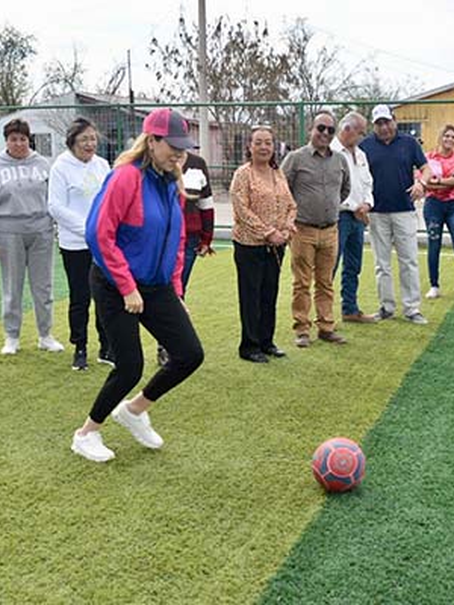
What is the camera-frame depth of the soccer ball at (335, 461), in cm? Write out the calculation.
Edge pixels: (338, 437), (338, 492)
Actual size across the view ≈ 26.6 cm
Size in pixels = 492 − 437 = 55 px
Focal length ≈ 860 px
Depth = focal length × actual size ÷ size in pixels = 860 × 26.6 ÷ 55 = 415.9 cm
